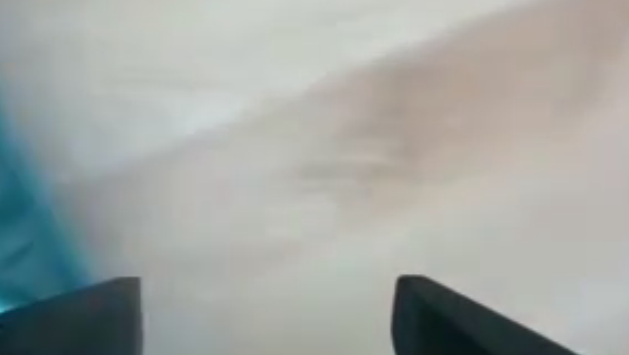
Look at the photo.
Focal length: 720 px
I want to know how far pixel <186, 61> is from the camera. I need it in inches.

Pixel <186, 61> sits about 8.4 inches away.

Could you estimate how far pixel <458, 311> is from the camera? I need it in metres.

About 0.094 metres from the camera.

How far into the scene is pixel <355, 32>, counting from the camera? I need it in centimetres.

It's roughly 21.7 centimetres from the lens.

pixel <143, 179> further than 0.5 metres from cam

no

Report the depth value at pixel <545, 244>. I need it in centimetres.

The camera is 21.1 centimetres from pixel <545, 244>.

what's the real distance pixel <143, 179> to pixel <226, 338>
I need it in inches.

Close to 2.0 inches.

